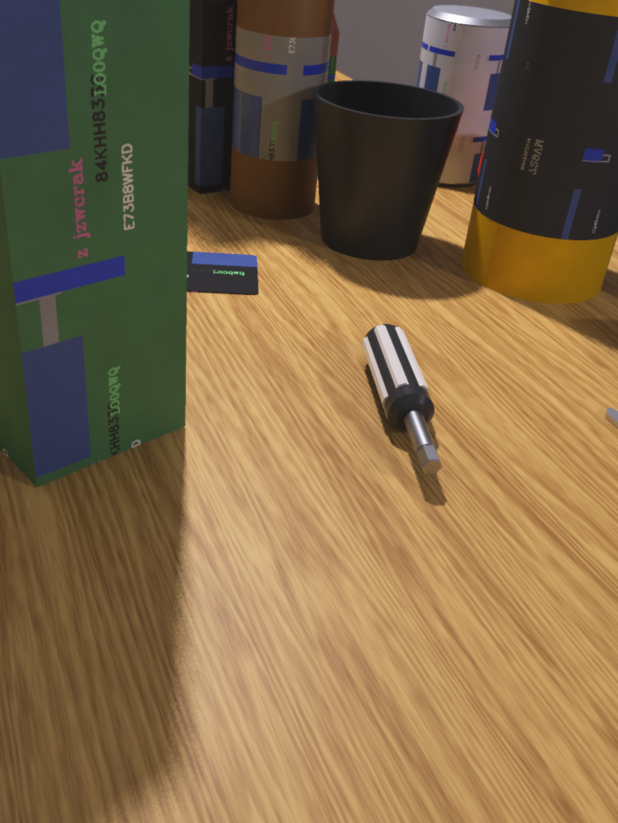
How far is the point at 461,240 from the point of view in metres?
0.565

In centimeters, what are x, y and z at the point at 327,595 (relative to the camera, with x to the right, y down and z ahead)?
(0.6, 6.2, 28.2)

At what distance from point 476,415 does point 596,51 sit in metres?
0.196

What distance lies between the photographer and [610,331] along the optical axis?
1.541ft

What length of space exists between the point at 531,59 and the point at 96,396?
0.957 feet

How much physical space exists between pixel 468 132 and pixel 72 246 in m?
0.435

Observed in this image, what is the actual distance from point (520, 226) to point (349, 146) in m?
0.108

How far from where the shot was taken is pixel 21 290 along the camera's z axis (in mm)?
271

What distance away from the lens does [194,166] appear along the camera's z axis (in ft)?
1.929

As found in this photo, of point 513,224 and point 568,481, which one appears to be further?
point 513,224

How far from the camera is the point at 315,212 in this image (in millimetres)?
584

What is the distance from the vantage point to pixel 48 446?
1.012 feet

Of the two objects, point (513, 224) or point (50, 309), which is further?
point (513, 224)

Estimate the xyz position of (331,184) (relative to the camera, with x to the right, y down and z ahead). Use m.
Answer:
(0.013, -0.137, 0.505)

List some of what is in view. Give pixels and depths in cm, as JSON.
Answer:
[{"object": "cup", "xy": [380, 163], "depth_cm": 48.0}]

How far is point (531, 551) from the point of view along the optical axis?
31.0cm

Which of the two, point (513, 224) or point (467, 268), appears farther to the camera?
point (467, 268)

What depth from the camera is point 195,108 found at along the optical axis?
56.5 centimetres
